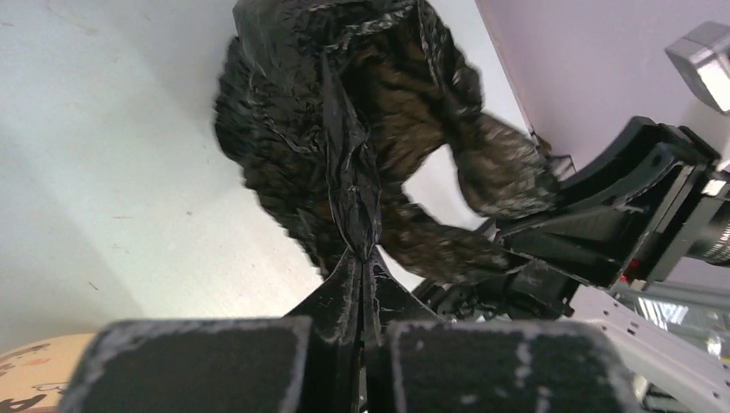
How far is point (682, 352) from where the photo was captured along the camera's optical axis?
0.398m

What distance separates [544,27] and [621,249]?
1.623 feet

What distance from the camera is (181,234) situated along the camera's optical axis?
0.373m

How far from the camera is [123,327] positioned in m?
0.034

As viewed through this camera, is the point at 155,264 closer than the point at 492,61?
Yes

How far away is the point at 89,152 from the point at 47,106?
0.049 meters

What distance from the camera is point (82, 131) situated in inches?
13.10

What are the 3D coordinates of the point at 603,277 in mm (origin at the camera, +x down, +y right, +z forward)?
(46, 157, 244)

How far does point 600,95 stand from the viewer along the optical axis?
595 mm

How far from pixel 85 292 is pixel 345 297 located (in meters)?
0.354

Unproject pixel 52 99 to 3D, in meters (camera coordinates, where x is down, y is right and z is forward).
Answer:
(-0.096, -0.277, 0.323)

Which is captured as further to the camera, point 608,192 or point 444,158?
point 444,158

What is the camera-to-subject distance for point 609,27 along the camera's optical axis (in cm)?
53.0

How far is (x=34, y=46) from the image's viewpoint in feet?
1.039

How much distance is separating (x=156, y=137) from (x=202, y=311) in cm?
18.2

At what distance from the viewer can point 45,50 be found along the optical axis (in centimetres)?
32.0

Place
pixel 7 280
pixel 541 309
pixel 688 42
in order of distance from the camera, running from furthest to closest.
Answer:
pixel 541 309 → pixel 7 280 → pixel 688 42
